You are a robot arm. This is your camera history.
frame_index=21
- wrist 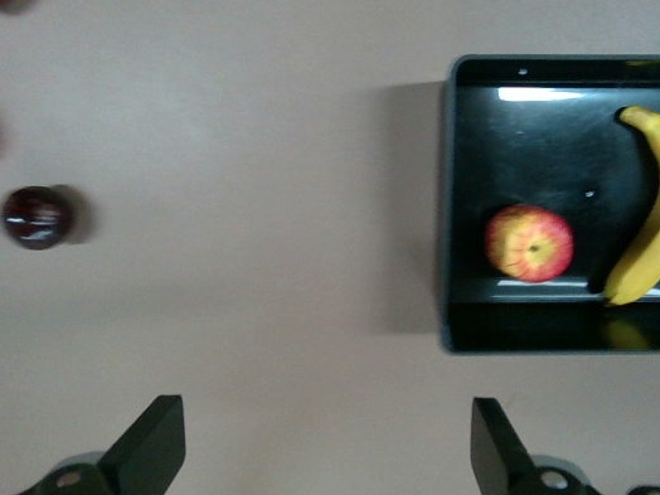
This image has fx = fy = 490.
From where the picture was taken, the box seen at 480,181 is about 47.1 centimetres away.
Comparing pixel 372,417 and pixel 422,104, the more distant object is pixel 372,417.
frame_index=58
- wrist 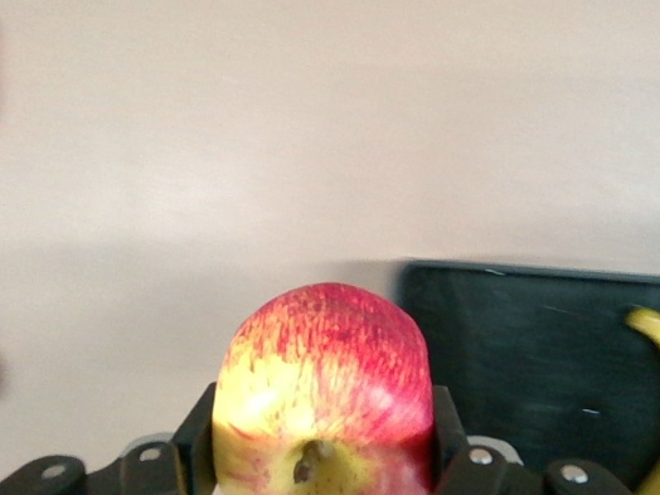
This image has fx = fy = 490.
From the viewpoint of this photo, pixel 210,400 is 14.6 centimetres away.
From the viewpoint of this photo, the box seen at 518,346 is 36.7 centimetres away.
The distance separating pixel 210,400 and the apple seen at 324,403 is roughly 4.0 centimetres.
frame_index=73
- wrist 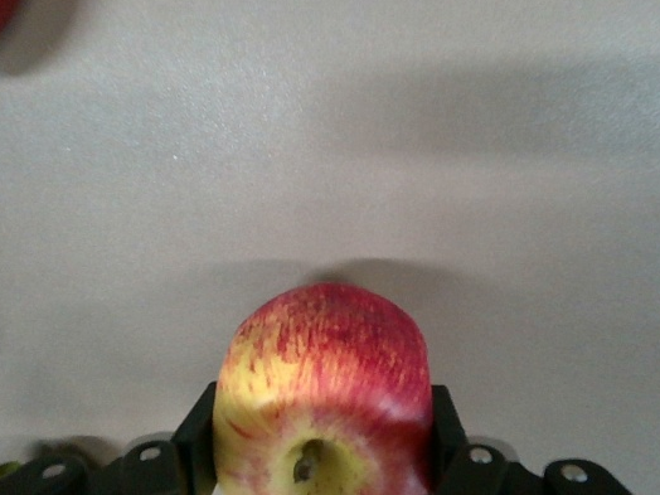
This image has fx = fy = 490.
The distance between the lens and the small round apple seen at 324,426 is 12.8 centimetres.
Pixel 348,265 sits 19.5 centimetres from the camera.
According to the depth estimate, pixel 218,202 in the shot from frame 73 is 19.4 centimetres from the camera.
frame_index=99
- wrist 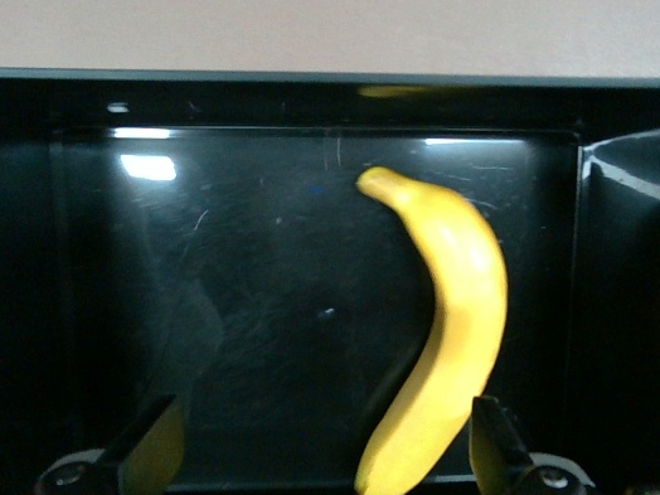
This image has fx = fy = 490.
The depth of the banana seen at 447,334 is 25.2 centimetres.
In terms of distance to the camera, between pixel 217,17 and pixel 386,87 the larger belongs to pixel 217,17.
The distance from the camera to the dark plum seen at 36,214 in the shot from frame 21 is 45.8 centimetres.
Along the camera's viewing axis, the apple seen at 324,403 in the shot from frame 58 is 12.6 centimetres out.
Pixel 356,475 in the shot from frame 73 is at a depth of 13.2 centimetres.
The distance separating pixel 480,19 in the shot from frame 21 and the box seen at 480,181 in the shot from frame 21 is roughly 15.0 centimetres.
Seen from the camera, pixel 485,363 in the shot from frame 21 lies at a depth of 52.1 centimetres.
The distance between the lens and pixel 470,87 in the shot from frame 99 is 17.3 centimetres.
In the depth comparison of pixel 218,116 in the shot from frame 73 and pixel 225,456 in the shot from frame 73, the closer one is pixel 225,456 in the shot from frame 73.
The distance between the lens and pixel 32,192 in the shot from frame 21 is 46.4 centimetres.
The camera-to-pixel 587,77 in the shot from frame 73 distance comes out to 16.6 centimetres.
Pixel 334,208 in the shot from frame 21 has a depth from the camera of 48.9 centimetres.
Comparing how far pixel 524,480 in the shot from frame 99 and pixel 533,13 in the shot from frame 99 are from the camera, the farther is pixel 533,13 in the shot from frame 99.
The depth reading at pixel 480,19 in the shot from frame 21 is 43.7 centimetres.
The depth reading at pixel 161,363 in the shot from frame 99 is 29.0 centimetres.
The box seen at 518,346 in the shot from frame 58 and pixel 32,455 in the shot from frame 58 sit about 42.1 centimetres from each other.
